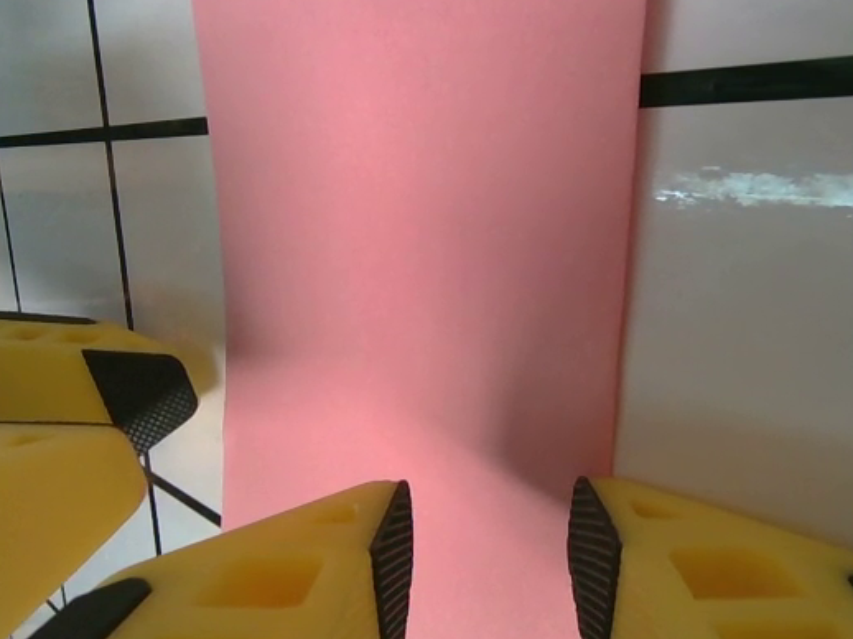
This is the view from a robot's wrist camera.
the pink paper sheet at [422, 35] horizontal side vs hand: Left.
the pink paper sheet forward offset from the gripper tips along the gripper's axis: 3.7 cm.
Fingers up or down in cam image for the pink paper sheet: Up.
